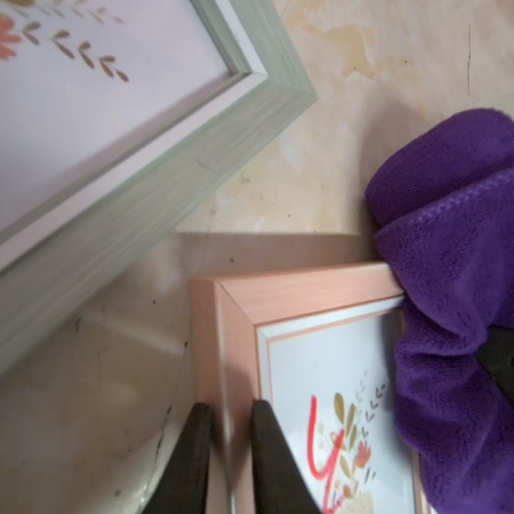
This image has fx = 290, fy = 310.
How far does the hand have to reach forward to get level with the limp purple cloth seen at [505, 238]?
Something like 51 mm.

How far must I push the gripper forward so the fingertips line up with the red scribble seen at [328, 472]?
About 7 mm, forward only.

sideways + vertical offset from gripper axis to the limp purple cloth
Approximately 120 mm to the right and 38 mm up.

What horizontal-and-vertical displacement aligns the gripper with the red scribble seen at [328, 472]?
The offset is 43 mm to the right and 44 mm down.

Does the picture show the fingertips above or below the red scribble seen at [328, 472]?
The fingertips appear above the red scribble seen at [328, 472] in the picture.

